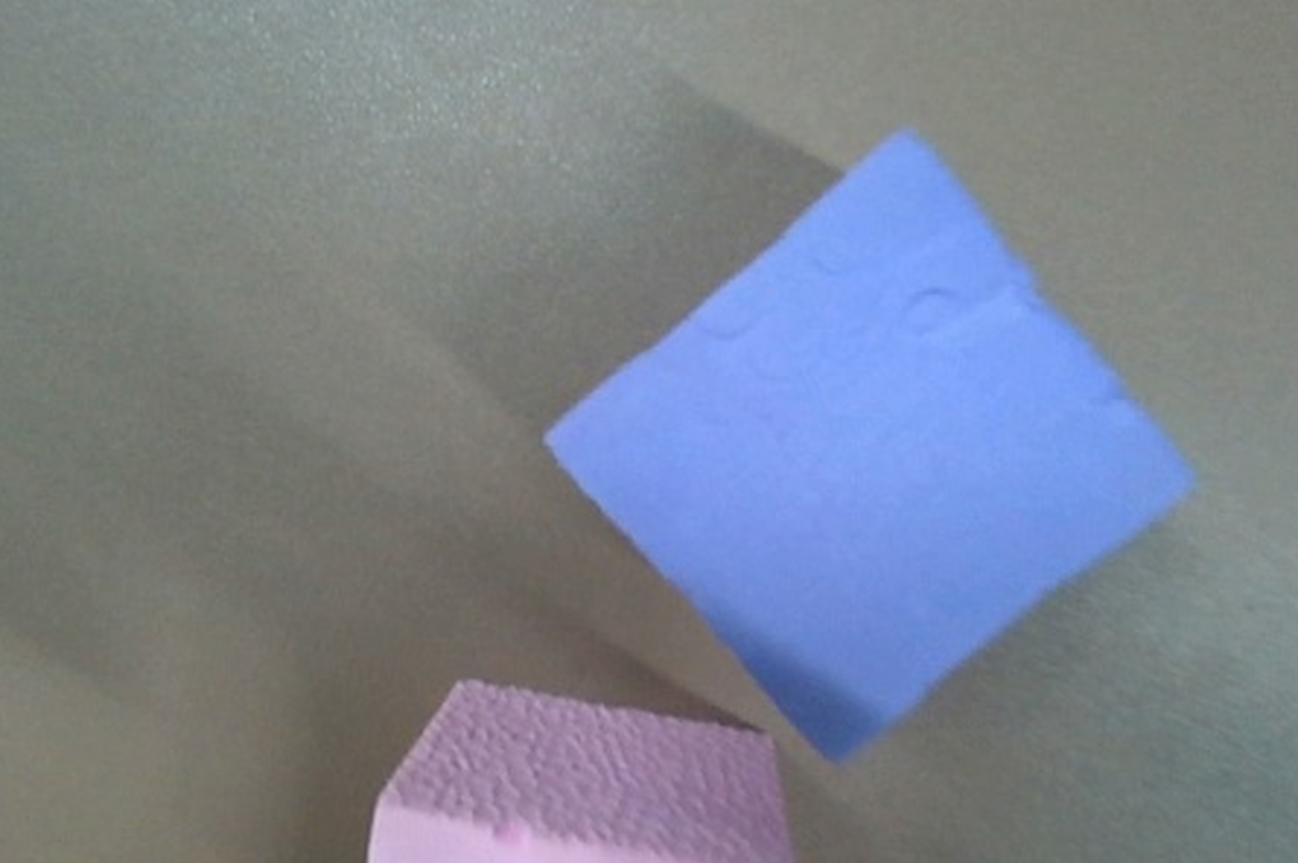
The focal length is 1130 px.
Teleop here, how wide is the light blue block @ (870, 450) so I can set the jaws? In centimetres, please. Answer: Looks like 5.8 centimetres.
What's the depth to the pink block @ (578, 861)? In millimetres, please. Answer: Approximately 158 millimetres.
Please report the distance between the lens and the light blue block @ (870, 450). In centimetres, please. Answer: The depth is 14.4 centimetres.
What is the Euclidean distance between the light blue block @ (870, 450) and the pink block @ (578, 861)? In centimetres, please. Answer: My estimate is 6.9 centimetres.
